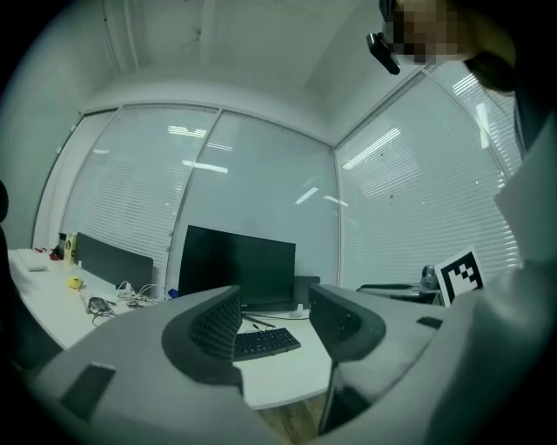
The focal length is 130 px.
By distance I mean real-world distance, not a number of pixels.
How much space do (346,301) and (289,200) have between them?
2.839ft

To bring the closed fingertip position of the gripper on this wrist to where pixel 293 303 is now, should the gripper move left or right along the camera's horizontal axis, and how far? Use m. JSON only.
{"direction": "right", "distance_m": 0.085}

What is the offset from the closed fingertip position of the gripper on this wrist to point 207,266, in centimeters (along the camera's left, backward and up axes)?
(30.4, -38.5, -13.0)

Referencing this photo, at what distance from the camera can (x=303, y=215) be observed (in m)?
0.926

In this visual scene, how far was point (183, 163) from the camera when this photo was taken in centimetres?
70.6

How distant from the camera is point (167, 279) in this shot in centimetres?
56.6

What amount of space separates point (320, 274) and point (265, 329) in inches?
21.20

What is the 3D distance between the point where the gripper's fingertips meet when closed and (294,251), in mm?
637

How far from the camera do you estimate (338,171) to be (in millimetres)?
1105

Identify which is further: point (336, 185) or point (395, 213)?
point (336, 185)

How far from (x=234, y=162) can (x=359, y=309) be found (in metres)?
0.965

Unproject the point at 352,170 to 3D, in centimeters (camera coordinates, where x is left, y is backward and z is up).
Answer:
(-60.4, -94.8, 42.3)

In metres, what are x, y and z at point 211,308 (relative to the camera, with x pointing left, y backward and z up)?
(0.042, -0.069, -0.055)

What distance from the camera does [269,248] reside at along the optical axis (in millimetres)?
657

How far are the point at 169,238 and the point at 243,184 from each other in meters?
0.553

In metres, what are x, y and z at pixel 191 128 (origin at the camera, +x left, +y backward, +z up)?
(0.664, -0.759, 0.717)

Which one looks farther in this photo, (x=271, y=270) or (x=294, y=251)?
(x=294, y=251)

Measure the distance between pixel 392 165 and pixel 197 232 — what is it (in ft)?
3.739

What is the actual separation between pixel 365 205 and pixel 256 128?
1.044m

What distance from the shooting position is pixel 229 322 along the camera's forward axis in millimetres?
87

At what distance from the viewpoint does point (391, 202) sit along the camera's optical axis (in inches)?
25.21

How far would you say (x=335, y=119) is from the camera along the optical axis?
122.9cm

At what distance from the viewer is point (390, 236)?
62.2 centimetres

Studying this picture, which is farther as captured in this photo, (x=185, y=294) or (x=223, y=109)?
(x=223, y=109)

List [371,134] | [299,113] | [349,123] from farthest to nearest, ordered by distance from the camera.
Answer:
[299,113] > [349,123] > [371,134]

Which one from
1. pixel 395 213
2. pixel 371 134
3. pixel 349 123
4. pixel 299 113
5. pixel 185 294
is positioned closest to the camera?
pixel 185 294

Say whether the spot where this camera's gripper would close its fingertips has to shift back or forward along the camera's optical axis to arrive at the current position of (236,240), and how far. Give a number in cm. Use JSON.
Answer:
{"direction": "forward", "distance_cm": 47.0}
